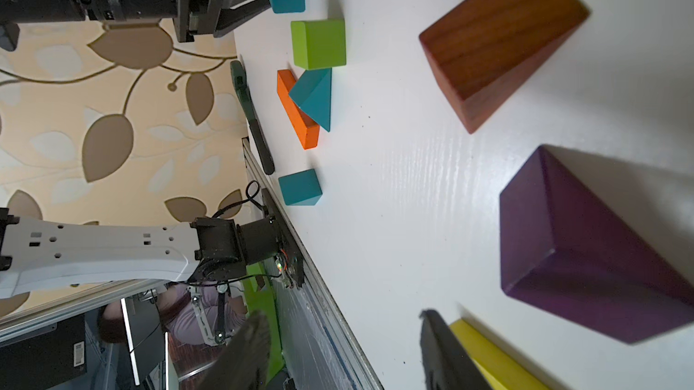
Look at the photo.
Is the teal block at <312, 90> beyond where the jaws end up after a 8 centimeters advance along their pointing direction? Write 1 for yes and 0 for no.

1

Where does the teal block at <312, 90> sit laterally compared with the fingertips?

Estimate: 0.9 inches to the left.

